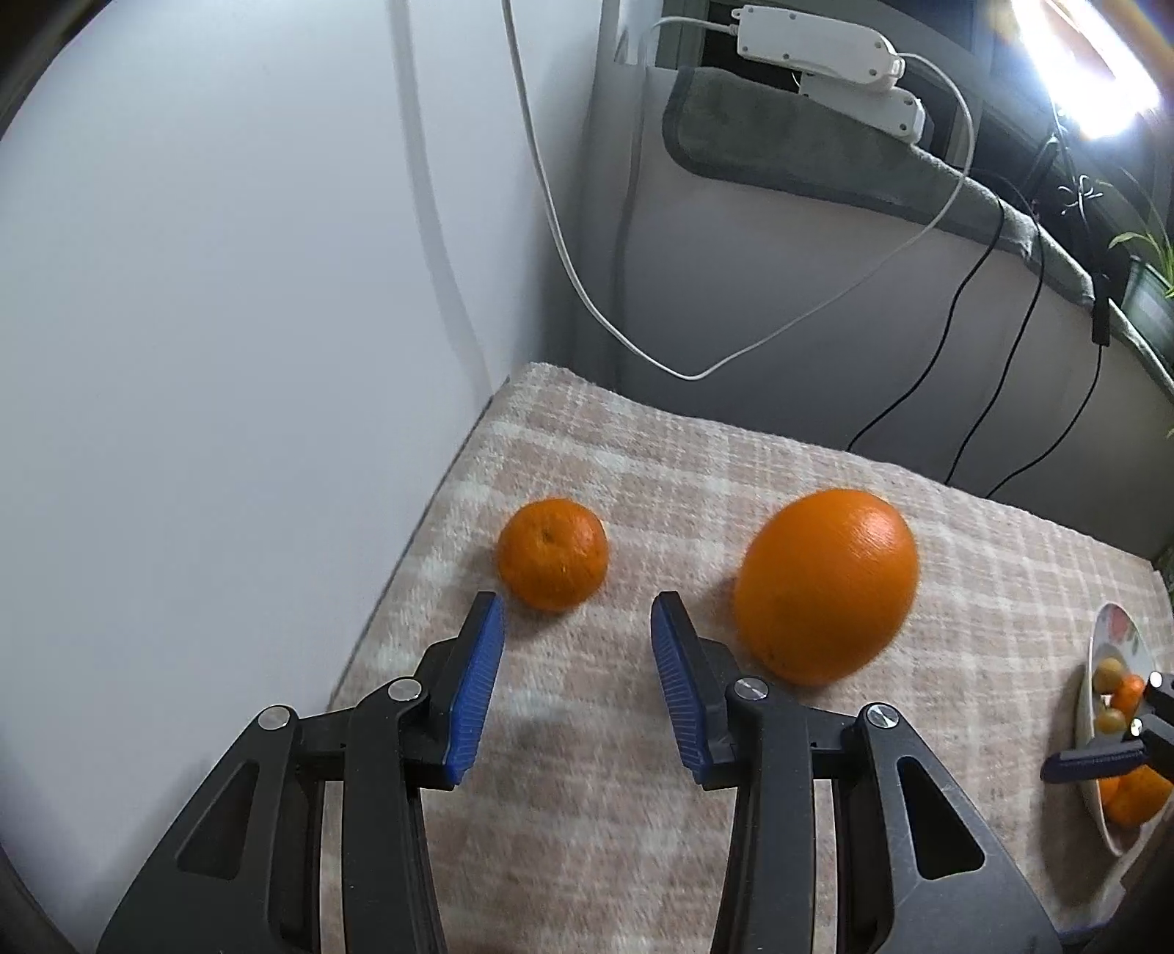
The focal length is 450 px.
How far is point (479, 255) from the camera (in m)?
0.166
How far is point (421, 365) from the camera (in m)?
0.147
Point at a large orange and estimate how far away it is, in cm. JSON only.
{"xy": [825, 588], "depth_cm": 11.5}
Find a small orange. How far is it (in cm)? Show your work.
Position in the image: (552, 548)
Edge pixels: (514, 593), (593, 513)
Apparent span = sqrt((593 - 514)^2 + (593 - 513)^2) = 112 px
Actual span ≈ 3.8 cm
Distance from the camera = focal length * actual span / apparent span = 450 * 3.8 / 112 = 15.3 cm
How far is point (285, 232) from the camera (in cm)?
6.8
